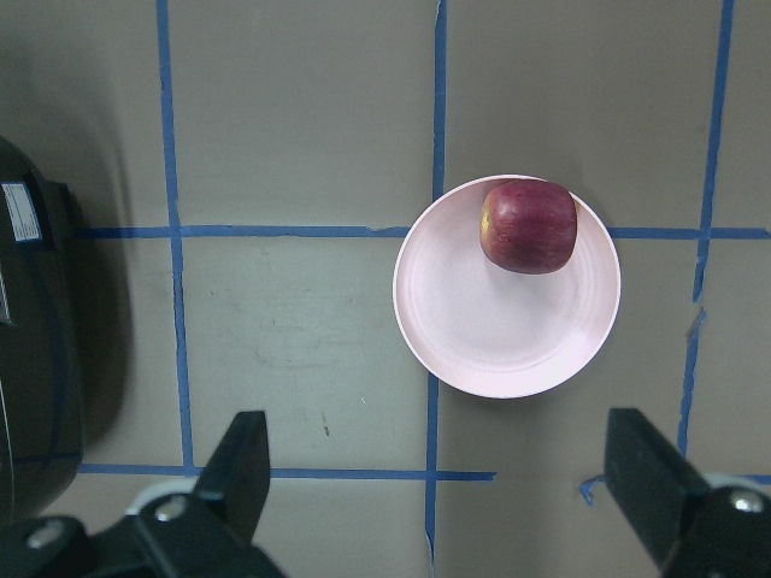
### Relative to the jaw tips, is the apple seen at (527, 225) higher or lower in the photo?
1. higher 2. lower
1

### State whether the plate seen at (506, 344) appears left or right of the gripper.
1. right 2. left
1

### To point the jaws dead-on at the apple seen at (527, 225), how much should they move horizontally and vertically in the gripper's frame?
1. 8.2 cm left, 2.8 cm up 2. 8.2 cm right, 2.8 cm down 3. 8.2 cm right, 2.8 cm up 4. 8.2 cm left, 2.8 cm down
3

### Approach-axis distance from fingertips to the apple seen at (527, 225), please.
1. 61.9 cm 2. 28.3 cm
2

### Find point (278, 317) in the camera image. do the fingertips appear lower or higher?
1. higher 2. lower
2

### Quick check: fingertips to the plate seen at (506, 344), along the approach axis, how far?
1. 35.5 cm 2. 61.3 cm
1

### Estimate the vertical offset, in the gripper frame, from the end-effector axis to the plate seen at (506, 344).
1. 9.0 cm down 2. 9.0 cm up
1

